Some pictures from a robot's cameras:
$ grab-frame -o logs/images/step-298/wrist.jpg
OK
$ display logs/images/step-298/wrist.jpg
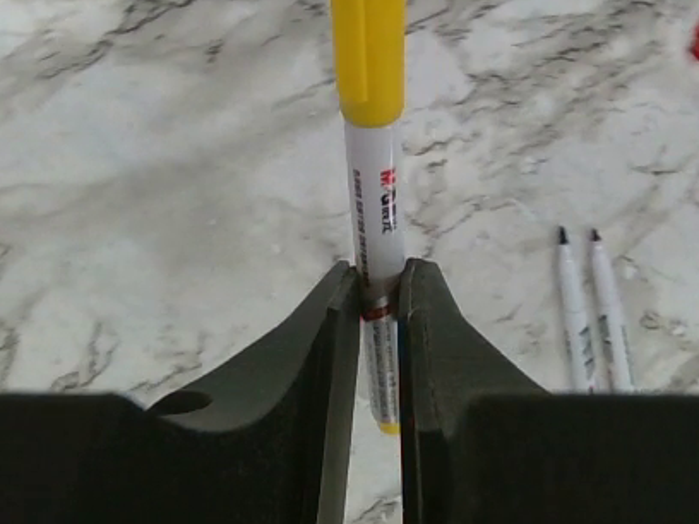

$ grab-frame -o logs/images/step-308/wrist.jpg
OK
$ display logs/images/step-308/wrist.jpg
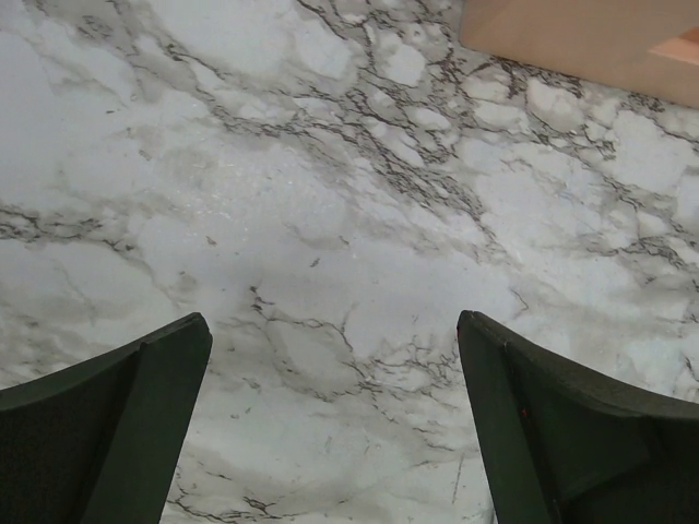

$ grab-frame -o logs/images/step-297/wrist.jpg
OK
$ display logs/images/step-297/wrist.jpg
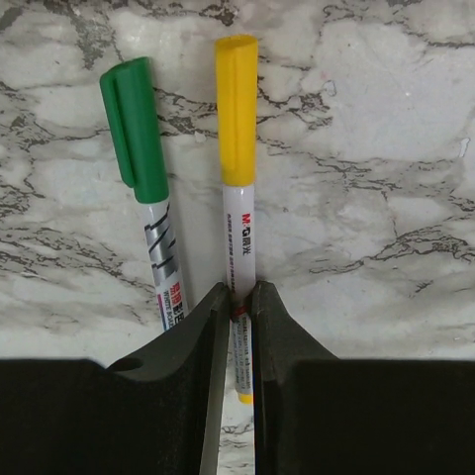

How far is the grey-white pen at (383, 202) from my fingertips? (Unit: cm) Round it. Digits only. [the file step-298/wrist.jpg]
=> 3
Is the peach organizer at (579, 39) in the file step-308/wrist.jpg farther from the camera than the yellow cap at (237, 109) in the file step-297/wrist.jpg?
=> yep
